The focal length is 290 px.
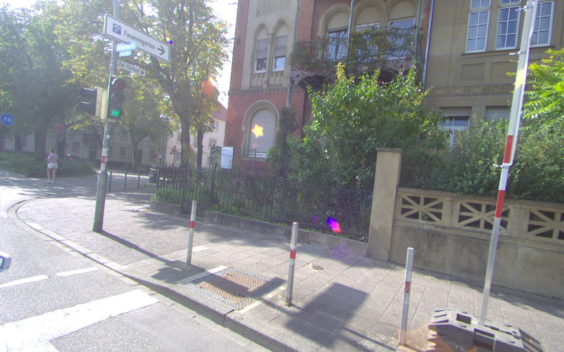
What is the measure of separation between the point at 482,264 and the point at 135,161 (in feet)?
151

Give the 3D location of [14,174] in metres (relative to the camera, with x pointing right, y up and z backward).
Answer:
(-16.20, 0.53, -17.49)

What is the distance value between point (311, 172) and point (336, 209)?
1.07m

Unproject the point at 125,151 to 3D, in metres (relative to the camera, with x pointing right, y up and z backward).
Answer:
(-27.80, 5.52, -51.02)

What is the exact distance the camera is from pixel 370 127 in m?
6.96

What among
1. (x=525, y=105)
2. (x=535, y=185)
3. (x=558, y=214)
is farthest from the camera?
(x=535, y=185)

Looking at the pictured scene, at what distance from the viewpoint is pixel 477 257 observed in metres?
4.74

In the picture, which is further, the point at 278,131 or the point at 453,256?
the point at 278,131

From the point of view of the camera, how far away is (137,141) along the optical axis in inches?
1637

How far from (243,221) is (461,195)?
456cm

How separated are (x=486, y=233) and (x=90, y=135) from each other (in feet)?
192

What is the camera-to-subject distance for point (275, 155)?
10.6 meters

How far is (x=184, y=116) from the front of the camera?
17.0 metres

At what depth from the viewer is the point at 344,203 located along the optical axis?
636 centimetres

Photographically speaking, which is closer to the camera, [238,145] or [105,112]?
[105,112]

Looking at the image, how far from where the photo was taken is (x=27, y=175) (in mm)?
17019

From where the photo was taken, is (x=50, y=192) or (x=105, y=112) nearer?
(x=105, y=112)

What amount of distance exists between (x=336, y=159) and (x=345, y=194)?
816mm

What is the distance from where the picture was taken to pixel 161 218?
778 cm

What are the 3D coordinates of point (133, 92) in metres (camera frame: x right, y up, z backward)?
(-6.12, 3.61, -11.84)

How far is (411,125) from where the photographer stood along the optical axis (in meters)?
5.63

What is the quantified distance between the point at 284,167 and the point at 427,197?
20.2 feet

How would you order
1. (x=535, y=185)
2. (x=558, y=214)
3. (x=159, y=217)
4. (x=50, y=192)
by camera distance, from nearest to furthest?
(x=558, y=214)
(x=535, y=185)
(x=159, y=217)
(x=50, y=192)
